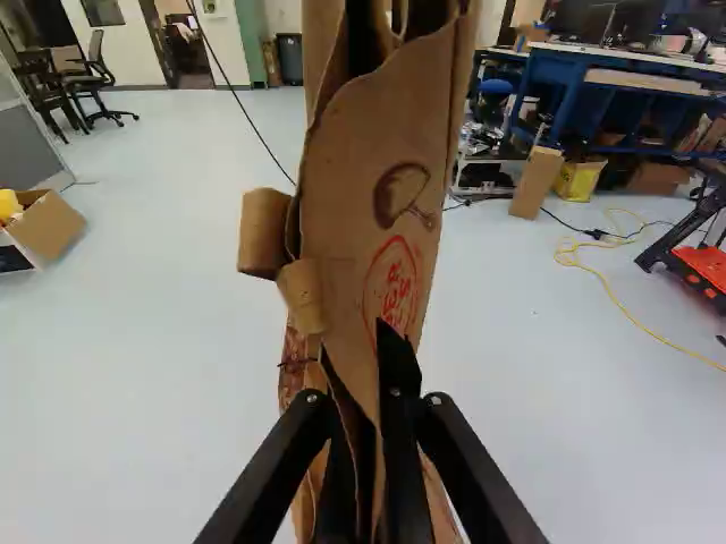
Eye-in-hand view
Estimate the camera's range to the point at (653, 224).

About 1.98 m.

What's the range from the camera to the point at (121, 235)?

Roughly 1.67 m from the viewpoint.

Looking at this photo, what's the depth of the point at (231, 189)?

2.15 m or so.

